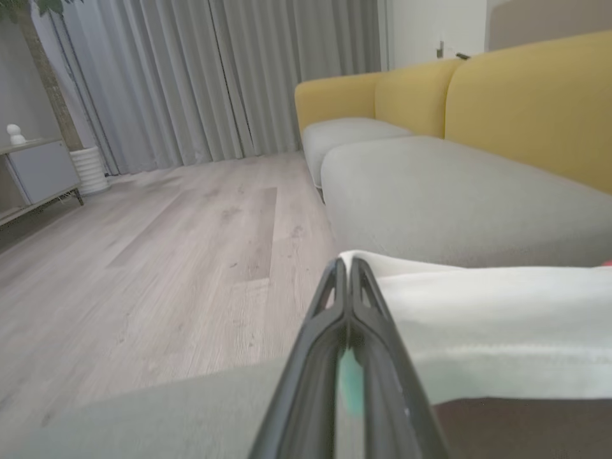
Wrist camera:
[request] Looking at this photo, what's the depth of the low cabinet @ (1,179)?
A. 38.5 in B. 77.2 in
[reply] B
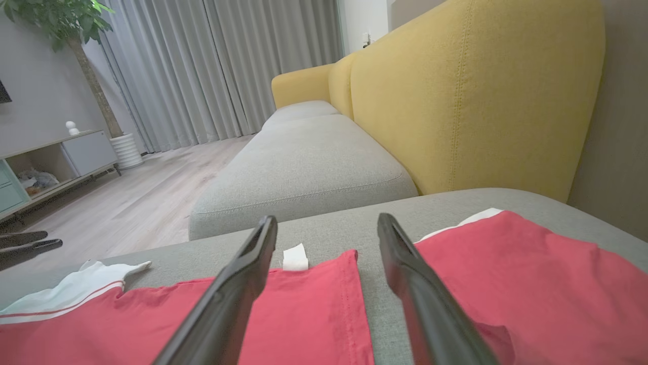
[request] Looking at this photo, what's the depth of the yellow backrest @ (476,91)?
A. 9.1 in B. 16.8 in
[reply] B
